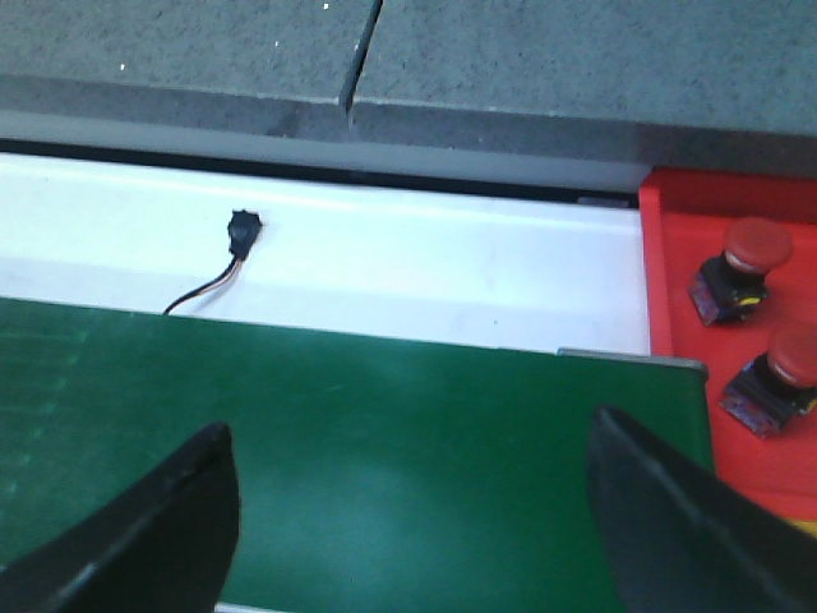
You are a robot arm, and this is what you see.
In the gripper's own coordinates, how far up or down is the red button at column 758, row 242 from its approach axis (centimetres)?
3.3 cm down

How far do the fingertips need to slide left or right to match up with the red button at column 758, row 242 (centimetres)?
20.5 cm to the right

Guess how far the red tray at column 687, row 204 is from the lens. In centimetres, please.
47.4 cm

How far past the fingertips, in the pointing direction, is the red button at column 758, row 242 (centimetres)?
26.6 cm

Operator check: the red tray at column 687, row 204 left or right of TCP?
right

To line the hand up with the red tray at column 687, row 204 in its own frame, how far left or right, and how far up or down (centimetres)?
20.6 cm to the right, 3.5 cm down

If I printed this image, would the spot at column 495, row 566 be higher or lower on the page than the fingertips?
lower

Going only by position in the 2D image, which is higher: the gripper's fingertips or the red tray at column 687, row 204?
the red tray at column 687, row 204

